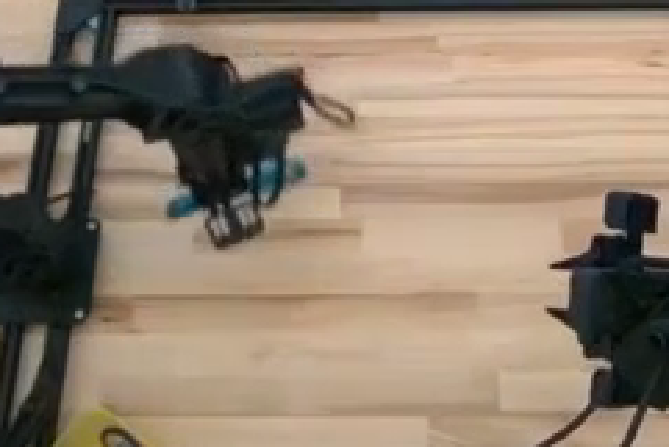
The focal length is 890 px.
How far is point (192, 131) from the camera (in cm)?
79.4
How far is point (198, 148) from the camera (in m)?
0.84
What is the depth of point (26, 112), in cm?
71.1
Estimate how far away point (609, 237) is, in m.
0.76
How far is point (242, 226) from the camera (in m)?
0.90
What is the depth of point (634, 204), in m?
0.74
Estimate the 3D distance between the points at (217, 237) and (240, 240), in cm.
2.4
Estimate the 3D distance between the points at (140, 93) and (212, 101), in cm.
6.1
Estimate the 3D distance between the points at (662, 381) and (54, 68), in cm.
53.4
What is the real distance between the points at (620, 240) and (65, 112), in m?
0.48
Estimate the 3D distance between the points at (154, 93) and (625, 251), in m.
0.43
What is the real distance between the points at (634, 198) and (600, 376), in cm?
15.0
